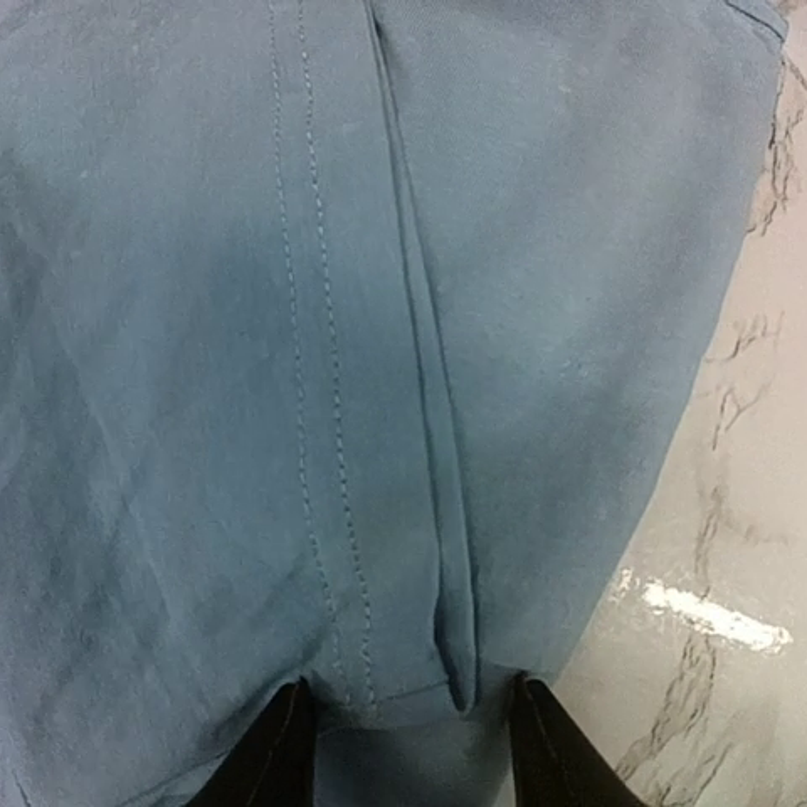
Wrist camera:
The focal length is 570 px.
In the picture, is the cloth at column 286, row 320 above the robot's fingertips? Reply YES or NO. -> YES
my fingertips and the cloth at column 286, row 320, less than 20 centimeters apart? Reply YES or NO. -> YES
